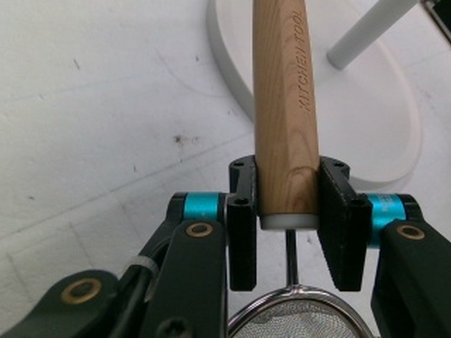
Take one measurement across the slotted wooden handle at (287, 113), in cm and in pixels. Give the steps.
True size ≈ 2.1 cm
Edges: (256, 115), (315, 113)
Size in pixels = √((315 − 256)² + (115 − 113)²) = 59 px
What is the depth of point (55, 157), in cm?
12.1
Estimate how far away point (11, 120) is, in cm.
11.8
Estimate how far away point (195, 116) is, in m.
0.16
